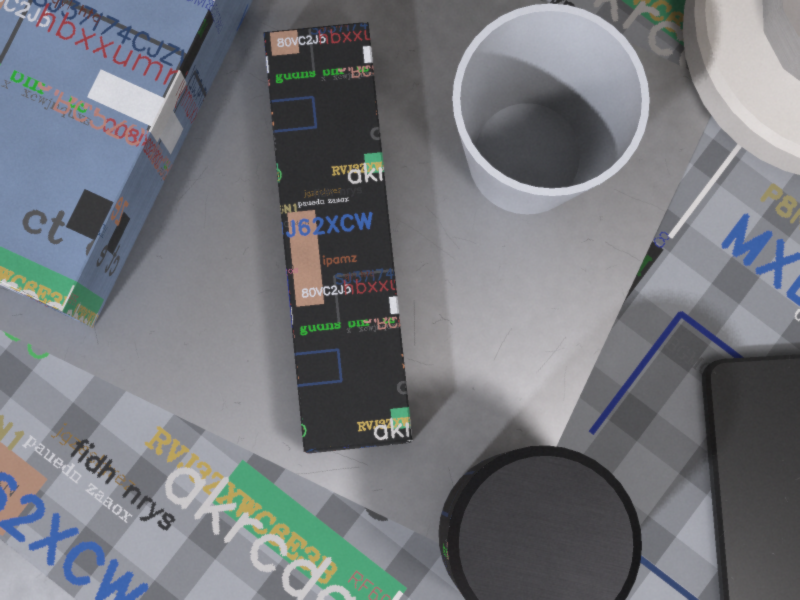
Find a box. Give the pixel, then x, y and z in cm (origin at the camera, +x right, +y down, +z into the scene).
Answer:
(337,238), at (-2.7, -2.7, 65.7)

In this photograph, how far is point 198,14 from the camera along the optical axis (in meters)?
0.640

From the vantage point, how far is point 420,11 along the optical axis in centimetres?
70.9

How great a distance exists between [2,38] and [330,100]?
14.2cm

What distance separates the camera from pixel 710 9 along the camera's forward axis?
0.674m

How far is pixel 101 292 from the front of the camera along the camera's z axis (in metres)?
0.675

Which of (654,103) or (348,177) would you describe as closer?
(348,177)

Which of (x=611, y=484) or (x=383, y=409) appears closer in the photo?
(x=611, y=484)

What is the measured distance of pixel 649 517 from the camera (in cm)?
68.3

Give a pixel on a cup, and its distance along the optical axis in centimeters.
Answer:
(548, 106), 69.8 centimeters

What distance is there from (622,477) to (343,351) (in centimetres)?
14.2

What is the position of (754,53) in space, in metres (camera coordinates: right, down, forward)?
(0.158, -0.110, 0.672)

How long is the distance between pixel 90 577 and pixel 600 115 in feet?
1.003

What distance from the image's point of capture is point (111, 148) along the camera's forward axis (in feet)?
2.074

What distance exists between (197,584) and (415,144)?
22.4 cm

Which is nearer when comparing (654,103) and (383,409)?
(383,409)

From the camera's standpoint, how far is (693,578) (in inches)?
26.78

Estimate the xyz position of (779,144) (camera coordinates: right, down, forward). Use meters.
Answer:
(0.168, -0.069, 0.670)

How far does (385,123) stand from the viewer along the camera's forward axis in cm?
70.2
